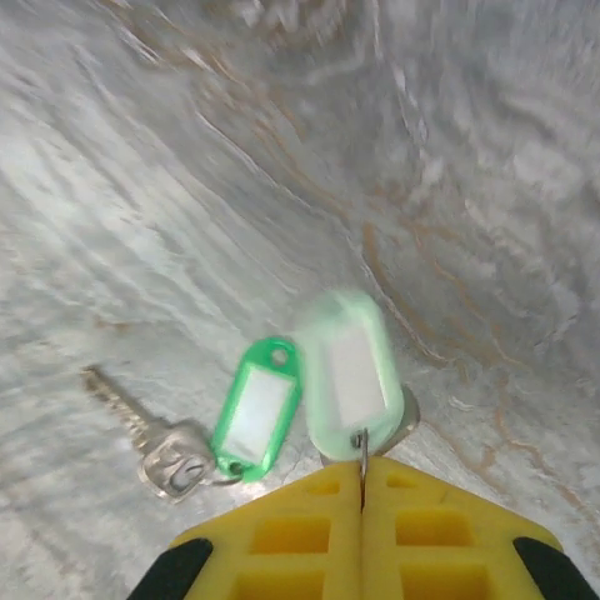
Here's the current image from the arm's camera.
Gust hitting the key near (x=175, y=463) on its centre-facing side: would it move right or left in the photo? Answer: left
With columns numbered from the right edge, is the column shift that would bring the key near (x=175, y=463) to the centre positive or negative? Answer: negative
